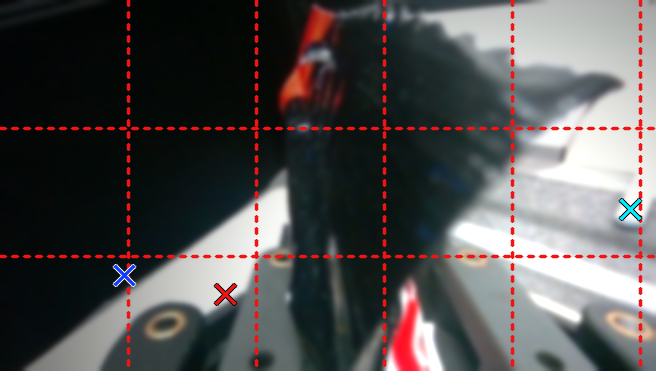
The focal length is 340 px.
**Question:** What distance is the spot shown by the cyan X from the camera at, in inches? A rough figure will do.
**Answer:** about 43 inches

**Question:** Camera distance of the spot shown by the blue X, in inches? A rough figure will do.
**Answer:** about 45 inches

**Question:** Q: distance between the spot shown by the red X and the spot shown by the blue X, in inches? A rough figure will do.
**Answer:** about 37 inches

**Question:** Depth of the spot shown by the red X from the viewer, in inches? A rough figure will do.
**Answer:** about 17 inches

